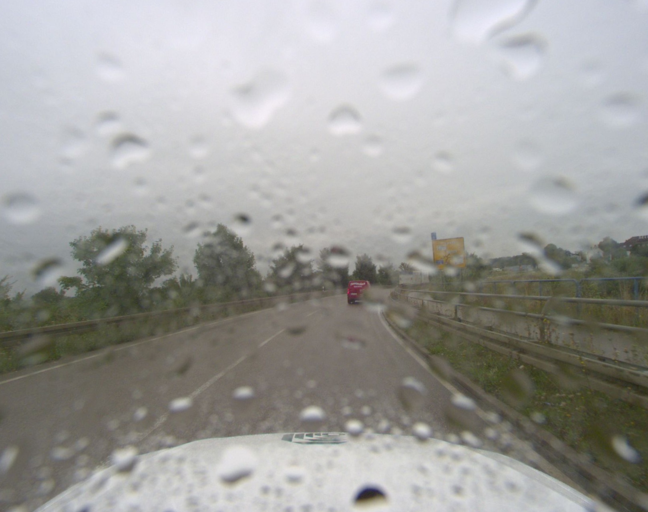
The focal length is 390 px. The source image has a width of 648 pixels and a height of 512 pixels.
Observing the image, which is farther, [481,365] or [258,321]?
[258,321]

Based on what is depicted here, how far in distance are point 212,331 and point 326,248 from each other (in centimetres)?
5565

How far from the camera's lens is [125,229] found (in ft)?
61.4

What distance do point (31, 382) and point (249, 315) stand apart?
48.2 feet

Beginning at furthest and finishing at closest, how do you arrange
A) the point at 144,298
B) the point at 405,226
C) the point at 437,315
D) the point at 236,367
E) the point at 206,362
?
the point at 405,226 → the point at 144,298 → the point at 437,315 → the point at 206,362 → the point at 236,367

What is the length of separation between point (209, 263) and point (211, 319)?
13.5 meters

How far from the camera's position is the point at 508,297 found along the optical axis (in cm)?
1576

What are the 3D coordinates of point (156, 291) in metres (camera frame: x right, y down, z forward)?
(-8.07, 1.67, 18.31)

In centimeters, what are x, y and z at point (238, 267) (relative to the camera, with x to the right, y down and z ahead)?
(-699, 93, 3129)

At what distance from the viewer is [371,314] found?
20547mm

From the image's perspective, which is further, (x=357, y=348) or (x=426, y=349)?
(x=357, y=348)

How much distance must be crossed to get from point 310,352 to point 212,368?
251cm

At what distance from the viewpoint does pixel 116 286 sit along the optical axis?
16.2 metres

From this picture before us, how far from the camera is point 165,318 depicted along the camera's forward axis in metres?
14.7

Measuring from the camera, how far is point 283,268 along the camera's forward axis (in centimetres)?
4984

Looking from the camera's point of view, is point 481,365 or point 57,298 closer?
point 481,365

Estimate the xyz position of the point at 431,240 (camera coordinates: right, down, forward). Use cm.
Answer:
(1322, -179, 4880)

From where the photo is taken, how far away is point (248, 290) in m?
32.1

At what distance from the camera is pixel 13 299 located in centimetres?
1438

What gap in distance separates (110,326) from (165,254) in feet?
30.3

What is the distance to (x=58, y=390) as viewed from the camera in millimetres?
5627

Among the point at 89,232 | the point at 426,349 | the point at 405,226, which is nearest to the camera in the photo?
the point at 426,349

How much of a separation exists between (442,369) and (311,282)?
1708 inches
